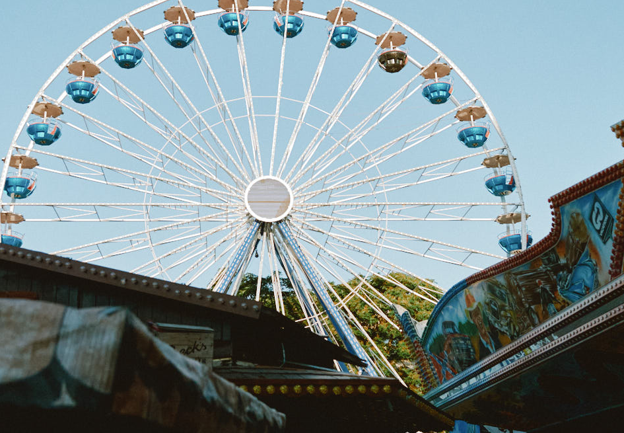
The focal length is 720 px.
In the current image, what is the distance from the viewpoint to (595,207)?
9688 millimetres

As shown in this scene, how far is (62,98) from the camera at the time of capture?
2035 cm

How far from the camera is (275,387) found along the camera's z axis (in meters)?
7.78

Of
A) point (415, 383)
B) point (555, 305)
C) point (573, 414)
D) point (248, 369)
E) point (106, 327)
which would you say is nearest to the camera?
point (106, 327)

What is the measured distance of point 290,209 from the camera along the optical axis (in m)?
20.9

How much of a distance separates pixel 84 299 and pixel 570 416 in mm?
11125

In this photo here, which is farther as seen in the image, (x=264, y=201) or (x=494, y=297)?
(x=264, y=201)

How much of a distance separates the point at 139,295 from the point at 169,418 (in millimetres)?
5881

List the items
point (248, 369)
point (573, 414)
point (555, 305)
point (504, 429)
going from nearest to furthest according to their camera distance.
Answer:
point (248, 369) < point (555, 305) < point (573, 414) < point (504, 429)

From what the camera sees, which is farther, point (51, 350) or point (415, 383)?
point (415, 383)

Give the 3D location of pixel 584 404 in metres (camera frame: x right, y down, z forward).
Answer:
(5.22, 3.60, 13.94)

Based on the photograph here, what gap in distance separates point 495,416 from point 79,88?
46.0 ft

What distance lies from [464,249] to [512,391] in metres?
6.48

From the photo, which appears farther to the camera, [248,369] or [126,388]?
[248,369]

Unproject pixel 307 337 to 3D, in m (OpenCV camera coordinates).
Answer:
(-0.07, 1.78, 10.59)

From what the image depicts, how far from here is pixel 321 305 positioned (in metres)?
19.7

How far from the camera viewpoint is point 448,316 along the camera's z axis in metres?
16.7

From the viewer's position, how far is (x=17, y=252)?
7943mm

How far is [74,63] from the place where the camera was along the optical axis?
66.1 feet

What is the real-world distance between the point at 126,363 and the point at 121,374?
38 millimetres

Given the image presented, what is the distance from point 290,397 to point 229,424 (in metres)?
5.10

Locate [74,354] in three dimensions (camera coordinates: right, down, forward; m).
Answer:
(-0.76, 0.44, 2.28)

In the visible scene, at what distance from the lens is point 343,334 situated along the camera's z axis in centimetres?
1798
